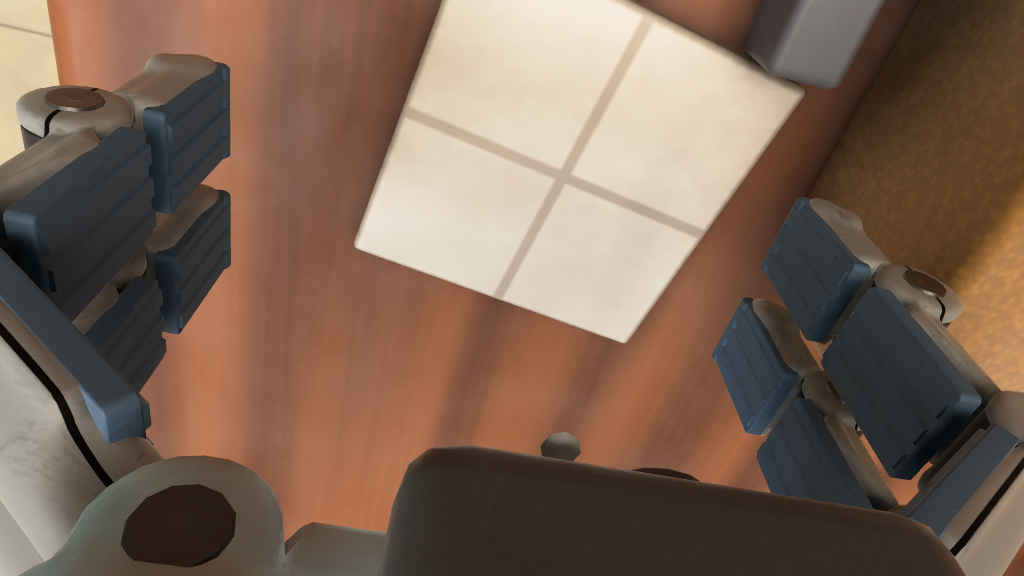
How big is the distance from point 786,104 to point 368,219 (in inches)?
4.92

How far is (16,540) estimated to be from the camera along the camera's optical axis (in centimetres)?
7.9

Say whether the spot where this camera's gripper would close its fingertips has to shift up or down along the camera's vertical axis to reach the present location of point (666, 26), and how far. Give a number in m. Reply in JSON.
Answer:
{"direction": "up", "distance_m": 0.054}

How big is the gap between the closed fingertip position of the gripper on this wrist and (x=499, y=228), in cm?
5.5

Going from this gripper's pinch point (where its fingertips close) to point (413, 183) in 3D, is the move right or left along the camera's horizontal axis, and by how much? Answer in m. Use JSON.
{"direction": "left", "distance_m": 0.028}

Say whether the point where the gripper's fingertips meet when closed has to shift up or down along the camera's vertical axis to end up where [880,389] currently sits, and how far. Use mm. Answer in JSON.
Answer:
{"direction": "down", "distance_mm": 30}

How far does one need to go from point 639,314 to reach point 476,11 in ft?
0.363

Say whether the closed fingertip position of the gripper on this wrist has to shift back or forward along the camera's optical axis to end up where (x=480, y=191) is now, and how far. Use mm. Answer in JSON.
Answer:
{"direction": "forward", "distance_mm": 47}

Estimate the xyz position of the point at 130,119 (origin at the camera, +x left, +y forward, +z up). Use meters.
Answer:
(0.059, 0.102, 0.026)

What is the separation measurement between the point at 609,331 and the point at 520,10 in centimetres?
11.0

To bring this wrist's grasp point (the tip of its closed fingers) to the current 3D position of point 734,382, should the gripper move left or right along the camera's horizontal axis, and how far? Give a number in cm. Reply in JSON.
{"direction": "right", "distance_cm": 5.4}

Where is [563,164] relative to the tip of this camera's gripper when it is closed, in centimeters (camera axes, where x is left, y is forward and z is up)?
(-1.6, 4.2, 2.3)

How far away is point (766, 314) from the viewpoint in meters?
0.153

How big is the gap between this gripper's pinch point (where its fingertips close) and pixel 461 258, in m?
0.063

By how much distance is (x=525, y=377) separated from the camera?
0.251 m

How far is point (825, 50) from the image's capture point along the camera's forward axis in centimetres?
15.7

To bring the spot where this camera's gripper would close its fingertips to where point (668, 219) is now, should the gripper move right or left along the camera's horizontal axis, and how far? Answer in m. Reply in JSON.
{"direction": "right", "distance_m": 0.050}

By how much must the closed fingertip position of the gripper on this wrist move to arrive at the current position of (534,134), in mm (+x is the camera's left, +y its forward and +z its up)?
(-8, 37, 30)

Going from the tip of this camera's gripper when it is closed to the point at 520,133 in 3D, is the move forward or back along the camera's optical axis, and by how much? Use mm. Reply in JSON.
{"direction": "forward", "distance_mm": 37}

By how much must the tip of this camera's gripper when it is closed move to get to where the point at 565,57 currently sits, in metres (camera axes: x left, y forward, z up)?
(-0.016, 0.024, 0.048)
